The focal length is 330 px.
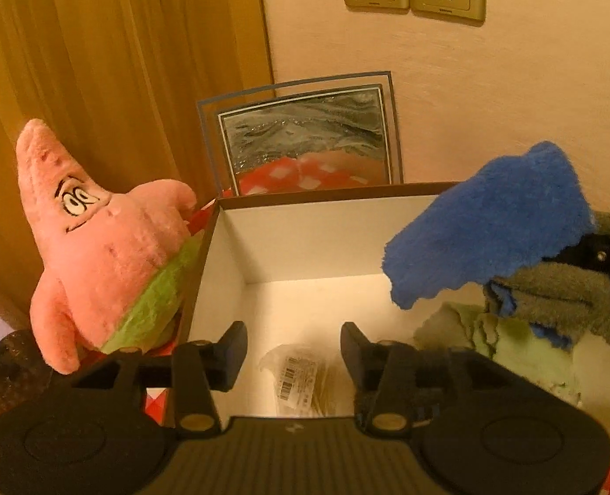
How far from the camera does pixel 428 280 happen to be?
0.508 feet

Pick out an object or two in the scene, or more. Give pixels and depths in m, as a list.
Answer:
- barcode label (299,384): 0.238 m
- pink starfish plush (102,256): 0.226 m
- brown box (304,198): 0.272 m
- green cloth (506,344): 0.214 m

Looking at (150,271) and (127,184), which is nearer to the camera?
(150,271)

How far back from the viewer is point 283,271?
339 mm

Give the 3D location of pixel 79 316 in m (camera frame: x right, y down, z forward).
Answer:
(-0.185, 0.057, 0.220)

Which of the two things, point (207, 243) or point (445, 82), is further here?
point (445, 82)

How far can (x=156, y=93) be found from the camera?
329 mm

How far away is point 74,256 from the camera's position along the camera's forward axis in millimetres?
219

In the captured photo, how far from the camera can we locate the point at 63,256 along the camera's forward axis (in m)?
0.219

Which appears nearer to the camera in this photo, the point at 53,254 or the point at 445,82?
the point at 53,254

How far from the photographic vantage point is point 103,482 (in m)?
0.037

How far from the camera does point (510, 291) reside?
15.0 centimetres

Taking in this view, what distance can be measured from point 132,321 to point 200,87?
29.9 cm

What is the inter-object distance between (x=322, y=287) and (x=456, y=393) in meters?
0.276

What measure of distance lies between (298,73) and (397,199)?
0.938 ft

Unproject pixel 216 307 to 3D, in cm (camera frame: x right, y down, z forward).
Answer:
(-6.9, 4.7, 24.7)

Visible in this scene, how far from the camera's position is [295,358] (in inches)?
10.04
